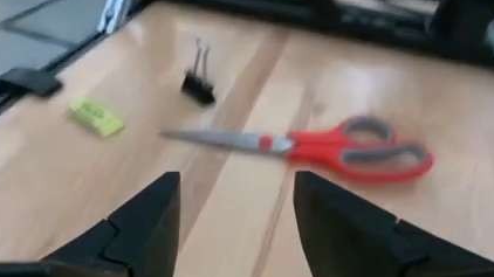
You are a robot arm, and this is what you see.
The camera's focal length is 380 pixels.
TCP approach offset of the small black binder clip near column 198, row 85 - 0.223 m
the small black binder clip near column 198, row 85 horizontal side vs hand - Left
